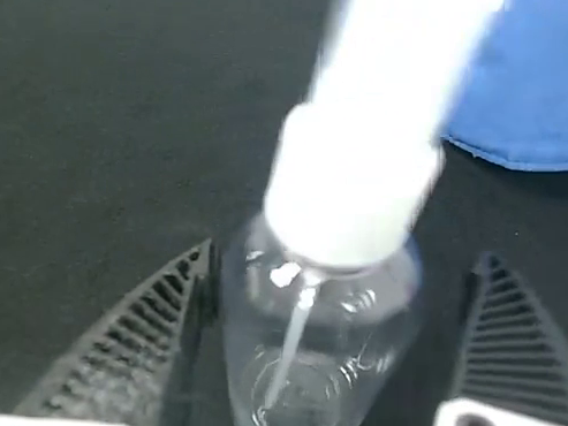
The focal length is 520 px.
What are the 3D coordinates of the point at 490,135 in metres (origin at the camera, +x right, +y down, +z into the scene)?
(0.090, -0.034, 0.229)

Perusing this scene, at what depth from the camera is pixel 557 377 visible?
9.0 cm

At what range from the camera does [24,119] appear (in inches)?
9.49

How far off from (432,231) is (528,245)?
0.035 m

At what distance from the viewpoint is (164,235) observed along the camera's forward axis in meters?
0.203

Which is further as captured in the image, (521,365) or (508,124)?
(508,124)

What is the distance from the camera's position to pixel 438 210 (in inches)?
8.45

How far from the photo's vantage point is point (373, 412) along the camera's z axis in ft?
0.556

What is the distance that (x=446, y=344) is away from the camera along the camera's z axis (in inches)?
7.19

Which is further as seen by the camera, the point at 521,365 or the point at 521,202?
the point at 521,202

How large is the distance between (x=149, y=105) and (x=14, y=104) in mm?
64

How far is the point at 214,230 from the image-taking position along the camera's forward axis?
20.5 centimetres

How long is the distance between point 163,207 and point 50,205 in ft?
0.150

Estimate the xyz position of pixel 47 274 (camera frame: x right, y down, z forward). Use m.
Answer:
(-0.087, 0.023, 0.193)

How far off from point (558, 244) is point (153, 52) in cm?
21.3

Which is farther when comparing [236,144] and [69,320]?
[236,144]

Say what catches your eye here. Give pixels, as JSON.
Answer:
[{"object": "clear bottle", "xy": [318, 381]}]

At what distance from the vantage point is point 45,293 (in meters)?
0.188
